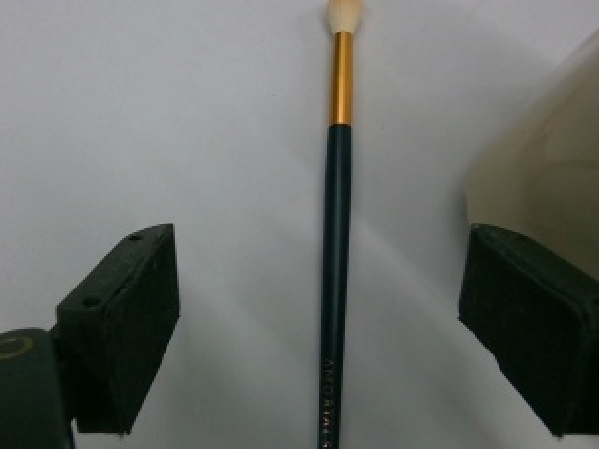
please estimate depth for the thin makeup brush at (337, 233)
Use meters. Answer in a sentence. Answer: The z-distance from the camera to the thin makeup brush at (337, 233) is 0.130 m.
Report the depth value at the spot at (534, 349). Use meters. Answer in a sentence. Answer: The range from the camera to the spot at (534, 349) is 0.074 m.
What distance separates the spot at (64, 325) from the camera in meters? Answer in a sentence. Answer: The distance between the lens and the spot at (64, 325) is 0.061 m.
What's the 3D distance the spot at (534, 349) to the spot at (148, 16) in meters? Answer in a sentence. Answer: The distance separating the spot at (534, 349) and the spot at (148, 16) is roughly 0.151 m.
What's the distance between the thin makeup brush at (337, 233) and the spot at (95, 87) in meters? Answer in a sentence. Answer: As the crow flies, the thin makeup brush at (337, 233) to the spot at (95, 87) is 0.093 m.
